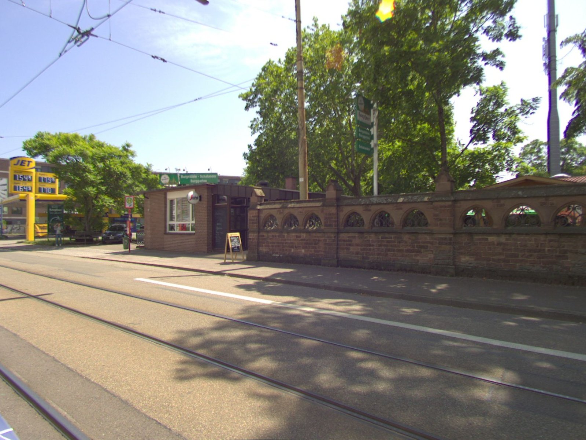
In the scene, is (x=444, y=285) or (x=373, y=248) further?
(x=373, y=248)

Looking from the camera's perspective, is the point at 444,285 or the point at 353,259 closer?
the point at 444,285

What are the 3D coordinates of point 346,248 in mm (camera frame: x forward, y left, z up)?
(11982, -1692, -876)

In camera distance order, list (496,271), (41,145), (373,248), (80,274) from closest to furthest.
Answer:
(496,271)
(373,248)
(80,274)
(41,145)

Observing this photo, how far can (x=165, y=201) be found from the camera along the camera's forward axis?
2007 centimetres

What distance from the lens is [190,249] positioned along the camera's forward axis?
729 inches

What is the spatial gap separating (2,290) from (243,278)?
21.3ft

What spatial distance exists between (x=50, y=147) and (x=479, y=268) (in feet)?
95.7

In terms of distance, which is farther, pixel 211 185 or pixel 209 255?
pixel 211 185

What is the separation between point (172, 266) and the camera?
15.3 m

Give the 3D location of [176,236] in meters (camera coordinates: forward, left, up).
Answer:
(19.71, 6.44, -0.91)

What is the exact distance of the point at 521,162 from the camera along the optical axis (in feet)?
42.9

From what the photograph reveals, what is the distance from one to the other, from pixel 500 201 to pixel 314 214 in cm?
549

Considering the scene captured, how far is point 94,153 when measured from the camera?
30.0m

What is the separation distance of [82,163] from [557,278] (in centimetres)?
2895

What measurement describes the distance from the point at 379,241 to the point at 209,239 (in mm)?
9482

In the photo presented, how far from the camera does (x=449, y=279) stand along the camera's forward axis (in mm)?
10031

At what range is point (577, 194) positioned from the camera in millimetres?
8718

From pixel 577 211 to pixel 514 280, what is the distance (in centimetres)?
201

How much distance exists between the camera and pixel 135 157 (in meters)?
31.2

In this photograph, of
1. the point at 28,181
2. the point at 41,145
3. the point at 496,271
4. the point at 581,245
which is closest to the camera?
the point at 581,245

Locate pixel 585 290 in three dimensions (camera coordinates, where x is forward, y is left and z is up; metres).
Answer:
(8.49, -6.34, -1.49)

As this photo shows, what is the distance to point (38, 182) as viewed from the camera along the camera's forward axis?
111 ft
